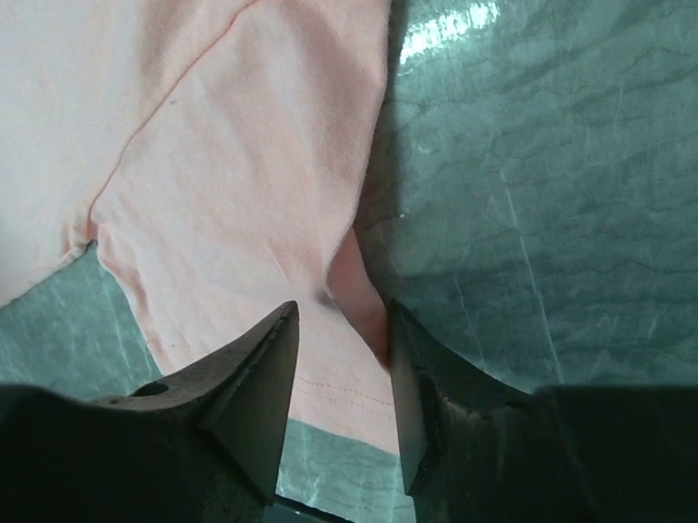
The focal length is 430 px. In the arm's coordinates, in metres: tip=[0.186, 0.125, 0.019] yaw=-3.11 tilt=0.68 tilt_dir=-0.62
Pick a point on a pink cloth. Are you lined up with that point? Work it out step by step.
Pink cloth: at (185, 135)
Where the gripper would land if lowered straight down: (346, 308)
Offset right in the picture ~ -0.081 m
Offset up in the picture ~ 0.051 m
Picture right, in the arm's axes = (cos(yaw), sin(yaw)) = (cos(-3.11), sin(-3.11)) = (-1.000, -0.032)
Picture up, in the arm's axes = (-sin(yaw), cos(yaw)) = (0.032, -1.000)
Move = offset right * picture right + offset up * picture up = -0.081 * (-1.000, -0.032) + 0.051 * (0.032, -1.000) = (0.083, -0.048) m
Goal = tip + move = (0.186, 0.125) + (0.083, -0.048) = (0.269, 0.077) m
Length of the move = sqrt(0.083**2 + (-0.048)**2) = 0.096 m
Lined up (within 0.02 m)? 0.096 >= 0.02, so no
